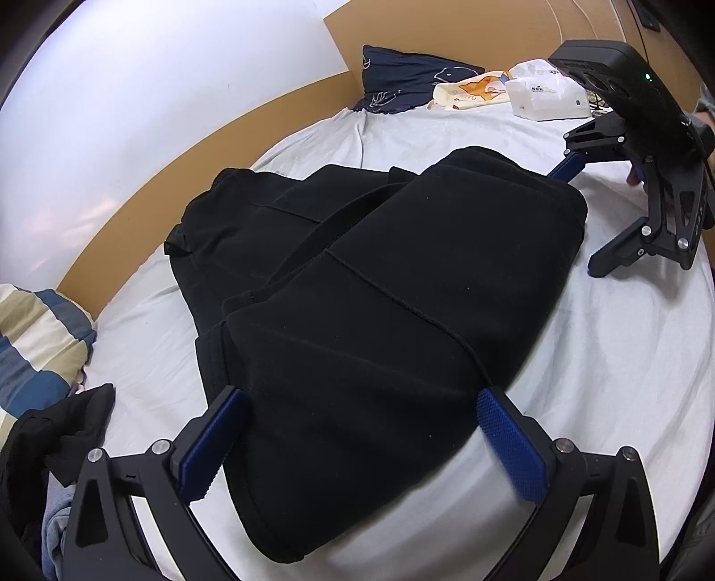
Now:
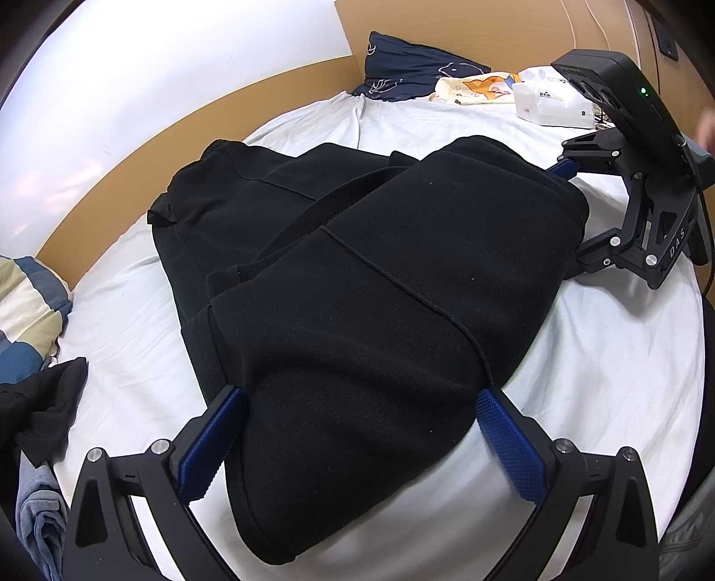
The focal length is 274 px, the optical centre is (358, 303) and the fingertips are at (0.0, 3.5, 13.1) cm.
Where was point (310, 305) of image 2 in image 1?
[316, 327]
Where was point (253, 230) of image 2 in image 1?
[265, 257]
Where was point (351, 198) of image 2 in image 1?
[353, 219]
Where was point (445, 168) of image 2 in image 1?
[441, 181]
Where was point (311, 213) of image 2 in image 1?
[316, 236]
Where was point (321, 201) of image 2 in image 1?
[325, 224]
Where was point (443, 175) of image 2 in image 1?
[439, 189]
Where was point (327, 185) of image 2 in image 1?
[330, 207]
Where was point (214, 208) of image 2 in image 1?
[227, 236]
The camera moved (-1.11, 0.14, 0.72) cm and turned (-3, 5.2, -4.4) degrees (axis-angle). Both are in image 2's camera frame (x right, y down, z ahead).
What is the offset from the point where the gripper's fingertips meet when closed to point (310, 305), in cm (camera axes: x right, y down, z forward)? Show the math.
Match in image 1: (316, 327)
Lens distortion: small
Corrected for the turn = (316, 327) rotated by (3, -5.2, 4.4) degrees = (289, 309)
Parallax in x = 289 - 310 = -21 px
Pixels from centre = 289 - 358 = -69 px
Depth = (focal length * move right - pixels from centre * move ahead) / parallax = (274 * (-1.11) - (-69) * 0.72) / (-21) = (-304.14 - (-49.68)) / (-21) = -254.46 / (-21) = 12.1 cm
Right of the camera = (x - centre x) * depth / focal length = (310 - 358) * 12.1 / 274 = -2.1 cm
Down from the camera = (y - centre y) * depth / focal length = (305 - 303) * 12.1 / 274 = 0.1 cm
Offset = (right, down, depth) - fingertips = (-2.1, 0.1, 12.1) - (0.0, 3.5, 13.1) = (-2.1, -3.4, -1.0) cm
Is that point where the fingertips would close? no
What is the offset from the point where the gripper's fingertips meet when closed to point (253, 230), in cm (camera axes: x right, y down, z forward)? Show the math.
Match in image 1: (265, 257)
Lens distortion: too large to triangulate
Depth by eye: about 21.6 cm
Right of the camera: about -9.0 cm
Down from the camera: about -6.2 cm
Offset = (right, down, depth) - fingertips = (-9.0, -6.2, 21.6) - (0.0, 3.5, 13.1) = (-9.0, -9.7, 8.5) cm
Is that point where the fingertips would close? no
